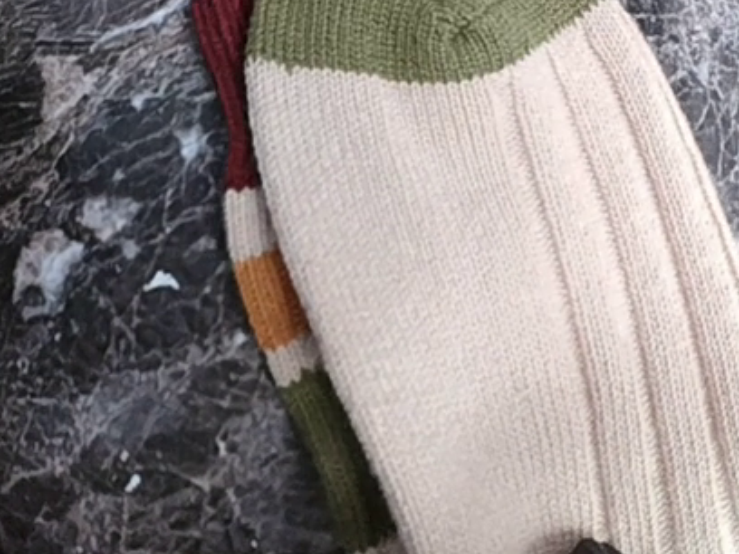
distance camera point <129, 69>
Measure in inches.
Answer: 4.2 inches
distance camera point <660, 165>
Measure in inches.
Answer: 4.0 inches
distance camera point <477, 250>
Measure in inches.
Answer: 3.8 inches
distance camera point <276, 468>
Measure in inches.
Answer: 4.0 inches
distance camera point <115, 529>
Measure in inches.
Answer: 3.8 inches
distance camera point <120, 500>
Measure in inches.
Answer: 3.8 inches
